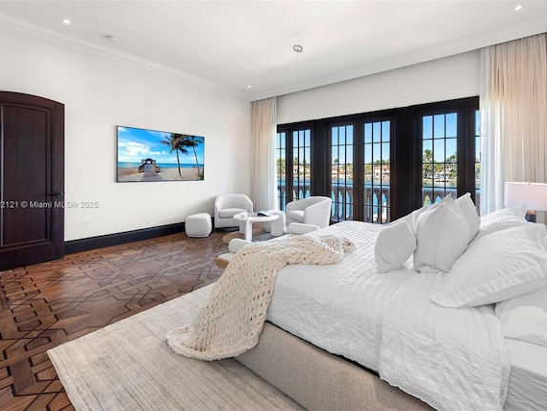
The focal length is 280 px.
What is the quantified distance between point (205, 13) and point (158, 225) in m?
3.62

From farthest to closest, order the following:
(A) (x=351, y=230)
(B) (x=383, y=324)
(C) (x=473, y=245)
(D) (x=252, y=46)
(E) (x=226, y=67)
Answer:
(E) (x=226, y=67) > (D) (x=252, y=46) > (A) (x=351, y=230) > (C) (x=473, y=245) > (B) (x=383, y=324)

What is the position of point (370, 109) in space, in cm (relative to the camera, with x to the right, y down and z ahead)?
(184, -181, 525)

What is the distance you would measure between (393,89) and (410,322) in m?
4.88

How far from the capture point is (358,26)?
3.67 meters

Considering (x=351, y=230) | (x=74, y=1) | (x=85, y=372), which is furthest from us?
(x=74, y=1)

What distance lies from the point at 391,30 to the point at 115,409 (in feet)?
15.6

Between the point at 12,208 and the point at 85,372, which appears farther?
the point at 12,208

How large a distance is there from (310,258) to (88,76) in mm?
4663

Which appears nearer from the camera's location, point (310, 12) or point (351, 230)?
point (351, 230)

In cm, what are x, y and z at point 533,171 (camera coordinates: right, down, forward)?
(343, -45, 360)

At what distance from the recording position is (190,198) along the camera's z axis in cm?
592

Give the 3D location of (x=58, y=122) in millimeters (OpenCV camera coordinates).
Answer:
(-2942, -1134, 3961)

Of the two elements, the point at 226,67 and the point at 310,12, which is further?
the point at 226,67

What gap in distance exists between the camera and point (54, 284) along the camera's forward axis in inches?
123

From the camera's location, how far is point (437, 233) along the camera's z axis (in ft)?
4.97

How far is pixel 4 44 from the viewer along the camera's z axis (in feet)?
12.0

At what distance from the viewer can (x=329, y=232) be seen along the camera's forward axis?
264cm

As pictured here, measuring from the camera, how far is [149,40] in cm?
422

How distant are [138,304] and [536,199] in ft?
13.0

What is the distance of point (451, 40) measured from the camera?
159 inches

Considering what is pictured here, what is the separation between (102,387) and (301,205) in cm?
431

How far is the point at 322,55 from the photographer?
458 centimetres
